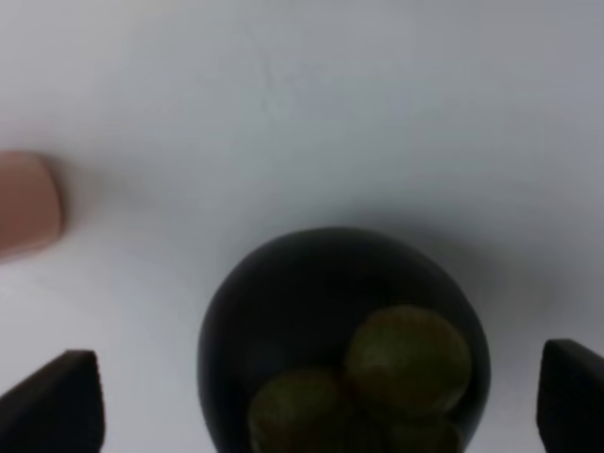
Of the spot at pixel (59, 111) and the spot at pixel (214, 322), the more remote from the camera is the spot at pixel (59, 111).
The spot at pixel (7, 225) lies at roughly 14.0 centimetres from the camera.
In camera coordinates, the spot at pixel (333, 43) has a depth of 15.0 centimetres.
